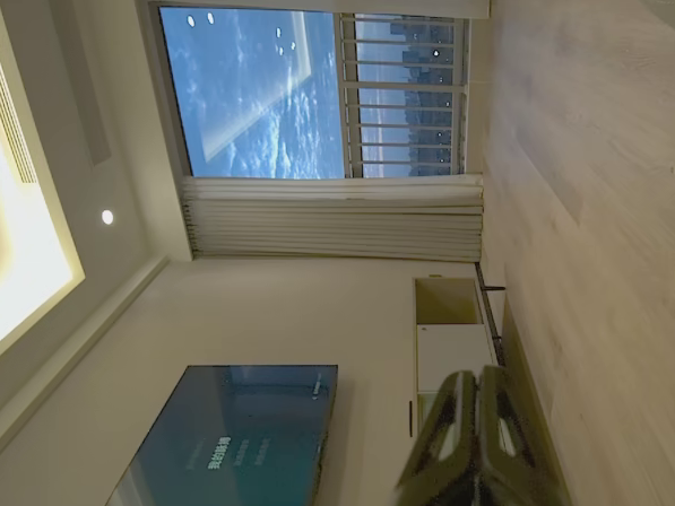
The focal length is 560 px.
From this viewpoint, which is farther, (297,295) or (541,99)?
(297,295)

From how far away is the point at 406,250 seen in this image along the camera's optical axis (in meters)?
3.98

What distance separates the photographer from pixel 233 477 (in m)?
2.11

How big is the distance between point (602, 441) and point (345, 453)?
116.8 centimetres

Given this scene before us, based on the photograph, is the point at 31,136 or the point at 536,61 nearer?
the point at 536,61

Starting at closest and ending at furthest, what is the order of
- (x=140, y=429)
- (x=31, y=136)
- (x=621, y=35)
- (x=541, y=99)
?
1. (x=621, y=35)
2. (x=541, y=99)
3. (x=140, y=429)
4. (x=31, y=136)

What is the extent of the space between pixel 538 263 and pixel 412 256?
193.8 centimetres

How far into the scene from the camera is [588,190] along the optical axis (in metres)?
1.46

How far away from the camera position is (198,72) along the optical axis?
13.356 feet

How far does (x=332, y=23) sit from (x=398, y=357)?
2.24m

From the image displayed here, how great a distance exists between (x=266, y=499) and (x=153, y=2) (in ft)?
10.36

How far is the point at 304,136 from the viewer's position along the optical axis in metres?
4.09

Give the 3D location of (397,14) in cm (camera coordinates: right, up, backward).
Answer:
(38.1, 147.4, -360.1)

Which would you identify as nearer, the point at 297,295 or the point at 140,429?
the point at 140,429

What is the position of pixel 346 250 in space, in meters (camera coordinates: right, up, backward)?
(0.075, 0.011, -4.066)

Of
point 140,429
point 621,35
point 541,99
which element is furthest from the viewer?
point 140,429

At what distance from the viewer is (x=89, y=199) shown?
3.79 metres

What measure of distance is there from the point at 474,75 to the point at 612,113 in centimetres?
247.9

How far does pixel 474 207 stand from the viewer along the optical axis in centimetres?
377.6

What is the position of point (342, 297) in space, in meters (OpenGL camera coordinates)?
(0.036, -0.281, -3.534)

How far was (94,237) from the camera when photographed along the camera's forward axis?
12.460 ft

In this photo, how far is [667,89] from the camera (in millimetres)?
984

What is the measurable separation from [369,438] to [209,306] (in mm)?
1610
